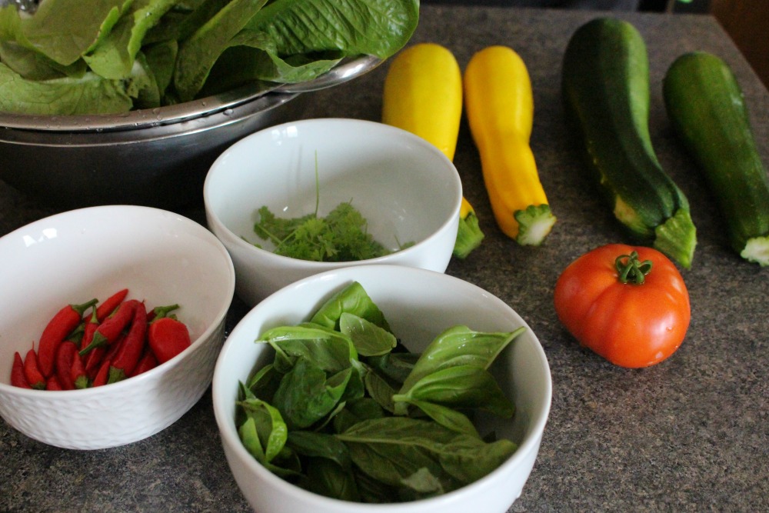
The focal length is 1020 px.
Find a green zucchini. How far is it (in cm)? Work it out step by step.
Pixel: (624, 133)
Endpoints: (584, 24), (686, 267)
Apparent span = √((686 − 584)² + (267 − 24)²) = 264 px
Physical span ≈ 15.7 cm
Distance from the camera = focal length × physical span ÷ apparent span = 1020 × 15.7 ÷ 264 = 60.7 cm
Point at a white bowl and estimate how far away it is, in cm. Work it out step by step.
Pixel: (344, 174)
Endpoints: (205, 202), (461, 188)
Apparent span = √((461 − 205)² + (202 − 188)²) = 256 px
Physical span ≈ 14.0 cm
Distance from the camera = focal length × physical span ÷ apparent span = 1020 × 14.0 ÷ 256 = 55.8 cm
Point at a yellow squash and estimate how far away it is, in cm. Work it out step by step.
Pixel: (431, 114)
Endpoints: (411, 46), (471, 249)
Apparent span = √((471 − 411)² + (249 − 46)²) = 212 px
Physical span ≈ 13.0 cm
Distance from the camera = focal length × physical span ÷ apparent span = 1020 × 13.0 ÷ 212 = 62.5 cm
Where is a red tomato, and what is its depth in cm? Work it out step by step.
Pixel: (624, 305)
Endpoints: (559, 278), (685, 330)
Apparent span = √((685 − 559)² + (330 − 278)²) = 136 px
Physical span ≈ 6.6 cm
Distance from the camera = focal length × physical span ÷ apparent span = 1020 × 6.6 ÷ 136 = 49.5 cm
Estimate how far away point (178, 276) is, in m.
0.516
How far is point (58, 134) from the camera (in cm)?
50.1
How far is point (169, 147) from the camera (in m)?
0.518
